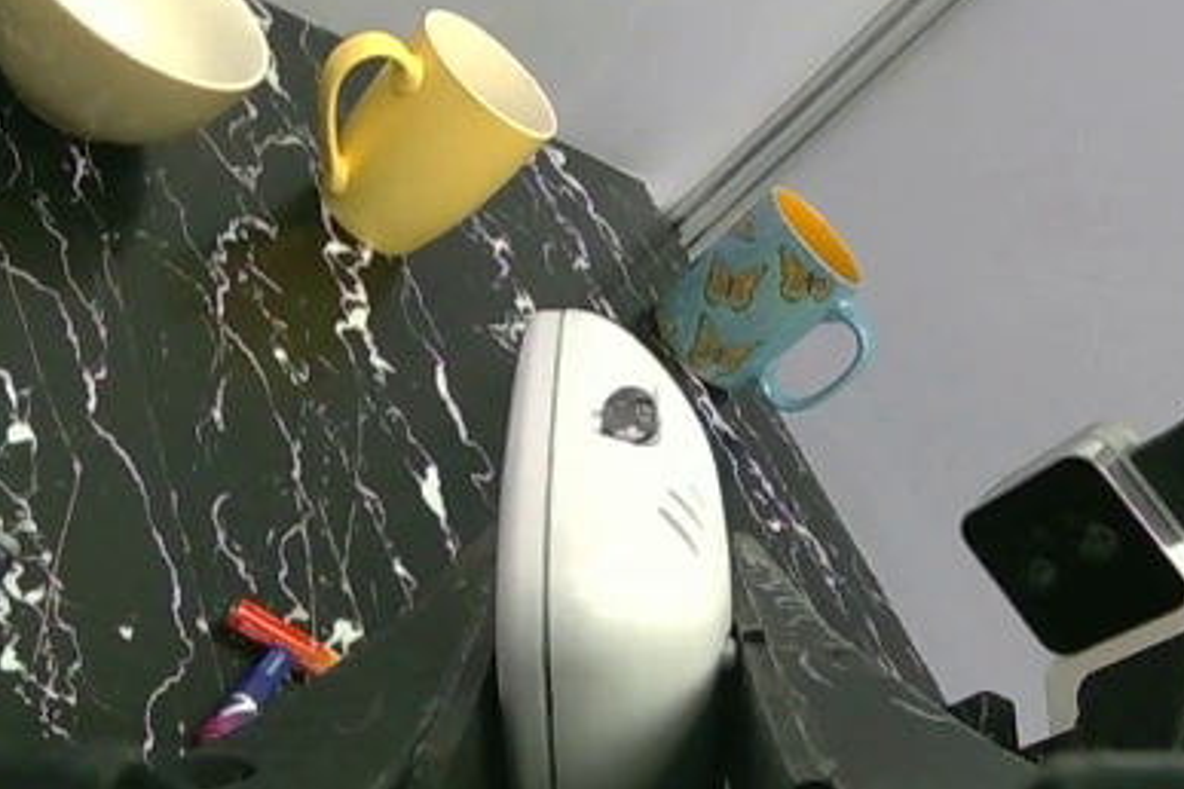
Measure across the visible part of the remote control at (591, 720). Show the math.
Physical size ≈ 1.7 cm
Endpoints: (503, 720), (717, 720)
Size in the image = 717 - 503 = 214 px
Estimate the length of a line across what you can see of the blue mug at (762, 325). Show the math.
Physical size ≈ 13.0 cm
Endpoints: (702, 378), (850, 249)
Size in the image = √((850 - 702)² + (378 - 249)²) = 196 px
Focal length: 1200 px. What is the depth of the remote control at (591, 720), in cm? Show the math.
Depth = focal length × physical size / size in the image = 1200 × 1.7 / 214 = 9.5 cm
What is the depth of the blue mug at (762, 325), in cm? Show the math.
Depth = focal length × physical size / size in the image = 1200 × 13.0 / 196 = 79.6 cm
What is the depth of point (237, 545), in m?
0.409
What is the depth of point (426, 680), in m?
0.095
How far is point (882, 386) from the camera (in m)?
0.882
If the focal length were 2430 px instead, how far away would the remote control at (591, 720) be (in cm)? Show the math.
Depth = focal length × physical size / size in the image = 2430 × 1.7 / 214 = 19.3 cm
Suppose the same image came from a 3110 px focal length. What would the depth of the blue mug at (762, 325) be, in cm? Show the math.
Depth = focal length × physical size / size in the image = 3110 × 13.0 / 196 = 206.3 cm
